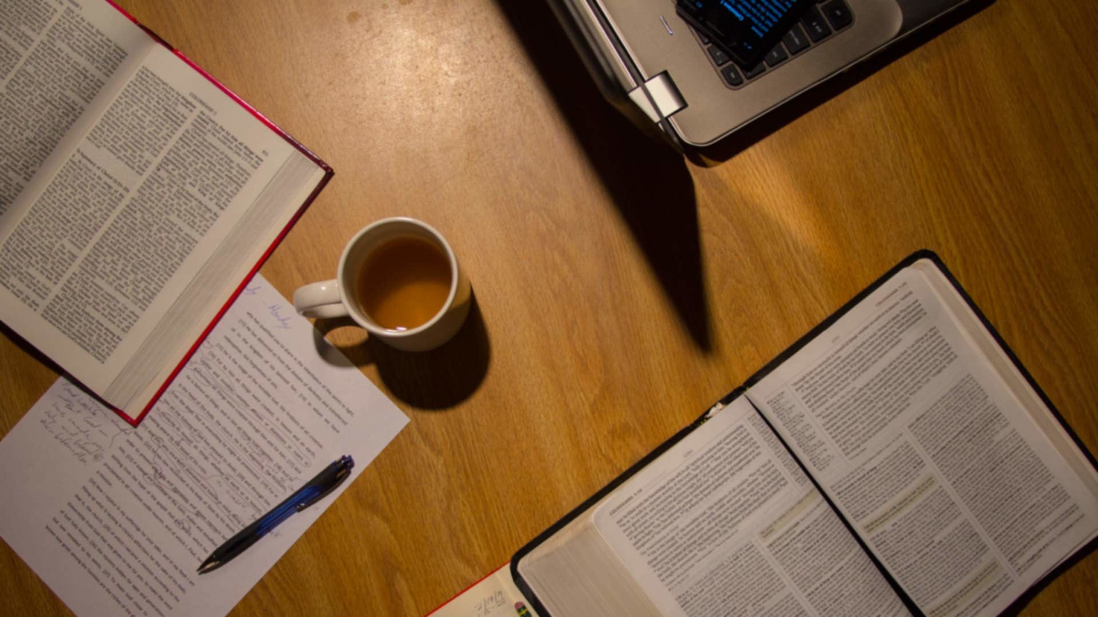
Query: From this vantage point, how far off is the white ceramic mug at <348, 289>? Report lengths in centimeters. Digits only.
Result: 52.3
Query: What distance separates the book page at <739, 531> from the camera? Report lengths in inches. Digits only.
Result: 22.5
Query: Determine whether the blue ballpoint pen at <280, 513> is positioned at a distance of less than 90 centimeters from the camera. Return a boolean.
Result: True
